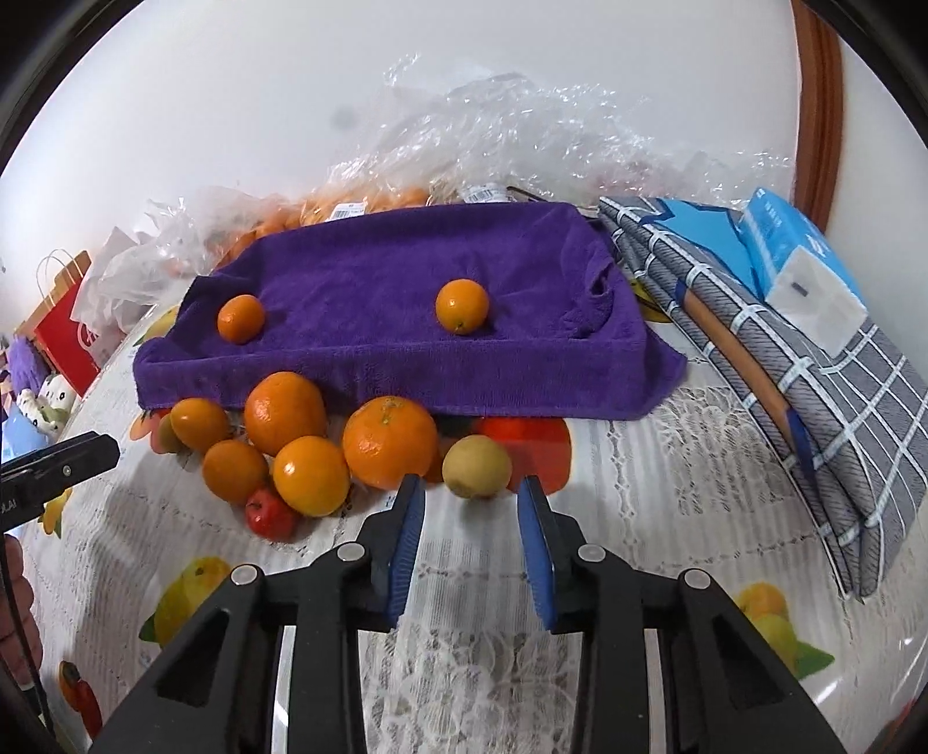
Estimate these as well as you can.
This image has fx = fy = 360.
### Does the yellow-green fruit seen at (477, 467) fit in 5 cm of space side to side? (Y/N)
Y

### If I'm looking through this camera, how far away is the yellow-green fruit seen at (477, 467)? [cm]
13.6

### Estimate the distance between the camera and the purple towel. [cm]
25.6

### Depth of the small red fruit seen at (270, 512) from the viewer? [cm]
12.9

